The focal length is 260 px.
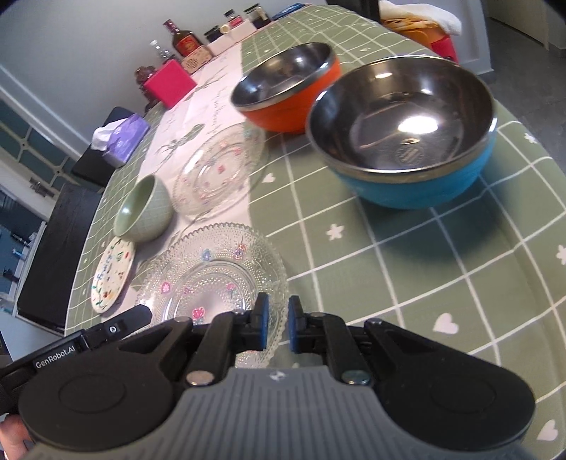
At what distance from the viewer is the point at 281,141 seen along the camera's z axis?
0.300 m

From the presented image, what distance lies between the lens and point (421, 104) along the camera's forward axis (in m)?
0.160

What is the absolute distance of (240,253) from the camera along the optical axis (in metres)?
0.200

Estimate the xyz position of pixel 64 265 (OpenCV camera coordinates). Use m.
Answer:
(-0.534, 0.066, 0.501)

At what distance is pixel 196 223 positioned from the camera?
30.6cm

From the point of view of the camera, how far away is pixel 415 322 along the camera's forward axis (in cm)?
14.1

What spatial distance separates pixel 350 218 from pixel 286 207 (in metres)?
0.064

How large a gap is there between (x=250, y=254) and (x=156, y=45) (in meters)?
1.082

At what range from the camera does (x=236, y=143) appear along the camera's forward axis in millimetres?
348

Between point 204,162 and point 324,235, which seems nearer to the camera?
point 324,235

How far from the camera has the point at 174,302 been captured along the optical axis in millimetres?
208

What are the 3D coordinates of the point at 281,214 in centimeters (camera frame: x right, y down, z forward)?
(0.3, -2.1, 24.0)

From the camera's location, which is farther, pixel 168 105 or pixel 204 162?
pixel 168 105

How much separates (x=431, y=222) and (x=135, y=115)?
836mm

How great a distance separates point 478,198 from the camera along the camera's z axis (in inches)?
5.87

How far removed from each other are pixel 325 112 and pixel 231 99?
13.9 cm

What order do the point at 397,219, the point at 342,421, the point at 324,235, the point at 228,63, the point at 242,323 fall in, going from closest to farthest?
1. the point at 342,421
2. the point at 242,323
3. the point at 397,219
4. the point at 324,235
5. the point at 228,63

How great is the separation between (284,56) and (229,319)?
0.316 m

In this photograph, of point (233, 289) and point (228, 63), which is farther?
point (228, 63)

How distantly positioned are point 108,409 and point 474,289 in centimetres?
18.0

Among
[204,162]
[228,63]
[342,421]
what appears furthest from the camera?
[228,63]

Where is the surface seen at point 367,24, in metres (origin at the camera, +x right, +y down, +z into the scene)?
(0.166, -0.398, 0.353)

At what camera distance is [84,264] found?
0.493 m
